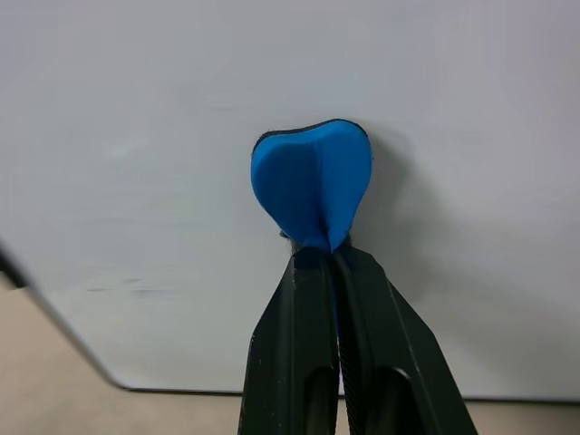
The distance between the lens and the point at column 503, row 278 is 11.1 cm.
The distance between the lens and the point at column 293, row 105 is 9.2 cm.
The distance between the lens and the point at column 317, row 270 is 7.9 cm.
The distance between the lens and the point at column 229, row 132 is 9.7 cm.
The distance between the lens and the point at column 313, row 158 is 8.4 cm.
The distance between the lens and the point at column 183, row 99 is 9.3 cm.
